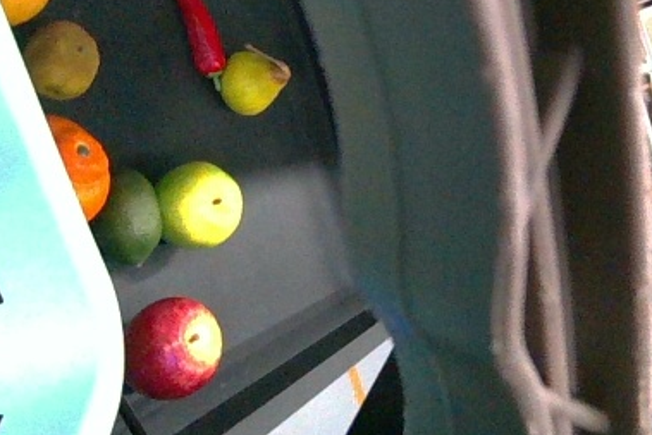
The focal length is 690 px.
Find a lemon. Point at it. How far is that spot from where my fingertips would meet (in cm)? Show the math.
Where the fingertips would meet: pixel (482, 289), depth ≈ 10.2 cm
Lemon: pixel (200, 196), depth ≈ 60.6 cm
Forward = object depth - fingertip depth = 60.6 - 10.2 = 50.4 cm
Right of the fingertips ≈ -20.5 cm
Down from the fingertips ≈ 2.5 cm
Total distance = √(forward² + right² + down²) = √(50.4² + (-20.5)² + 2.5²) = 54.5 cm
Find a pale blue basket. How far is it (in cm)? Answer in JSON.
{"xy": [28, 365], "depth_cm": 23.2}
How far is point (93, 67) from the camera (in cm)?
56.5
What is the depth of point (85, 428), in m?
0.22
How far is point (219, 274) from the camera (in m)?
0.68
